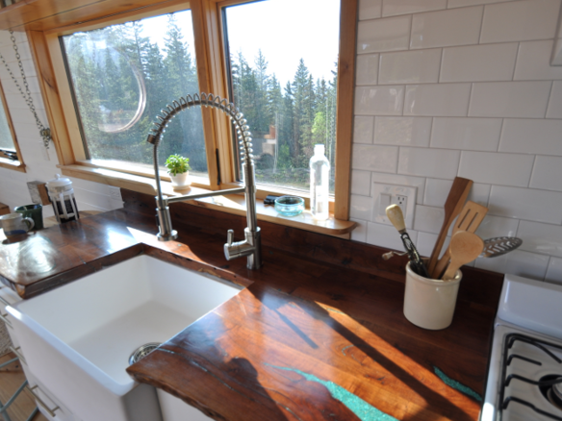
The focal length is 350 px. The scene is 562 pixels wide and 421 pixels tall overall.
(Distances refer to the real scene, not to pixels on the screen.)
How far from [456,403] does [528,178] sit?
543mm

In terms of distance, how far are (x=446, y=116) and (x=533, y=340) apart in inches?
21.9

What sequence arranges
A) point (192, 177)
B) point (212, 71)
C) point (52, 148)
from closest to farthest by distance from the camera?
point (212, 71)
point (192, 177)
point (52, 148)

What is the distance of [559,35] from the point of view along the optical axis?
2.38ft

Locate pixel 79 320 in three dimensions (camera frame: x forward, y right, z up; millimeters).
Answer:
(1207, -710, -389)

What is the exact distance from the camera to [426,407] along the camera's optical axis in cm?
65

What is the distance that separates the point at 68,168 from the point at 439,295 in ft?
6.94

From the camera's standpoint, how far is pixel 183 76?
157 centimetres

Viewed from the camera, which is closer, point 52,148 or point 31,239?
point 31,239

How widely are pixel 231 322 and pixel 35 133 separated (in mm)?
2152

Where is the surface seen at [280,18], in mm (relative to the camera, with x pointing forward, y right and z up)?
(1247, -3, 666)

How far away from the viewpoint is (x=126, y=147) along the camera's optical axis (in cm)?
195

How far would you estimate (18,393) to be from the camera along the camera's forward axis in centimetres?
163

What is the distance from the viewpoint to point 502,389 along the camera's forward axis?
0.65m

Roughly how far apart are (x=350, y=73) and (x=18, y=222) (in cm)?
142

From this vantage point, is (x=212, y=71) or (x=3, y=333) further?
(x=3, y=333)

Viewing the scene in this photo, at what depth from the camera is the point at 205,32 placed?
135 cm

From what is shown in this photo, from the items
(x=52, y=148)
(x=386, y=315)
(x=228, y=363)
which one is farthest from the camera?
(x=52, y=148)

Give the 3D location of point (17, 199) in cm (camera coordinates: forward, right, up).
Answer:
(292, -223, 9)

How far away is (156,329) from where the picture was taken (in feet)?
4.14

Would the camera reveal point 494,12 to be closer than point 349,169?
Yes

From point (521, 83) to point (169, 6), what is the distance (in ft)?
4.26

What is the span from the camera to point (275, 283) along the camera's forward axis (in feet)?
3.55
